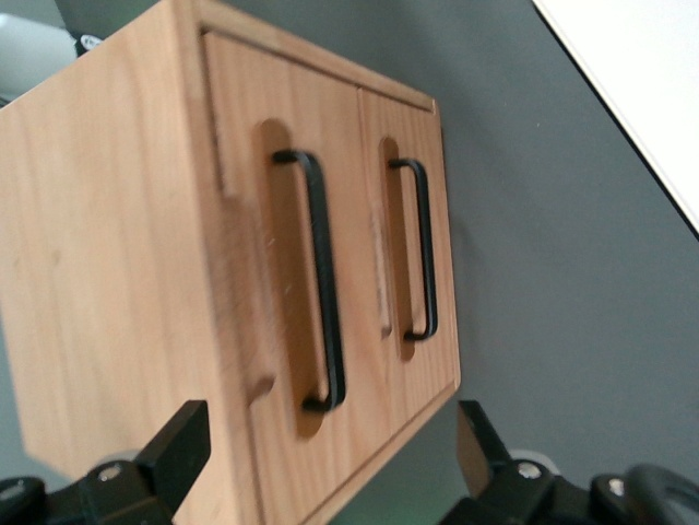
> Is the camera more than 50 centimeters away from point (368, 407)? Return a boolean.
false
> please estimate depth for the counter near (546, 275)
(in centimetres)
44.5 centimeters
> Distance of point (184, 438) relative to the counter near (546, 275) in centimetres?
41.3 centimeters
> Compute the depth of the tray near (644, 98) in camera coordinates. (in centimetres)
37.6 centimeters
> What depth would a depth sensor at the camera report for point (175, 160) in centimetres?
22.7 centimeters
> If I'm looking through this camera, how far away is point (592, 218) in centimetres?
41.4 centimeters
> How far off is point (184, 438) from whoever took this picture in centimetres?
12.1 centimeters
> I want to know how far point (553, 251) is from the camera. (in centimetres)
43.8 centimeters
